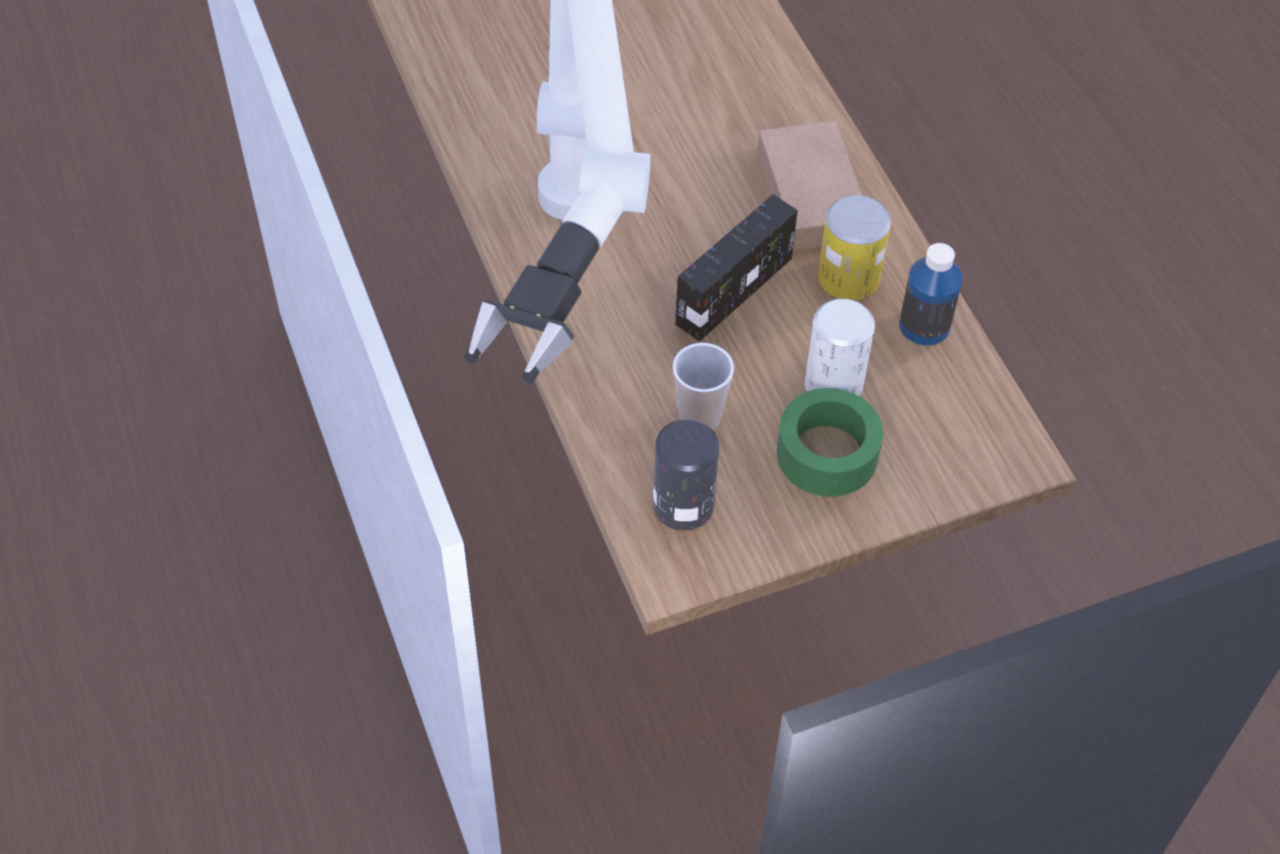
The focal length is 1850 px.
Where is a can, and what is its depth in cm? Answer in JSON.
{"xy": [853, 247], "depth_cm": 208.9}
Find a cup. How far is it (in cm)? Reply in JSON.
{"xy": [702, 382], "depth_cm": 205.4}
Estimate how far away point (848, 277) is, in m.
2.132
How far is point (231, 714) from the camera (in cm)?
259.0
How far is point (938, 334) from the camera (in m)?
2.121
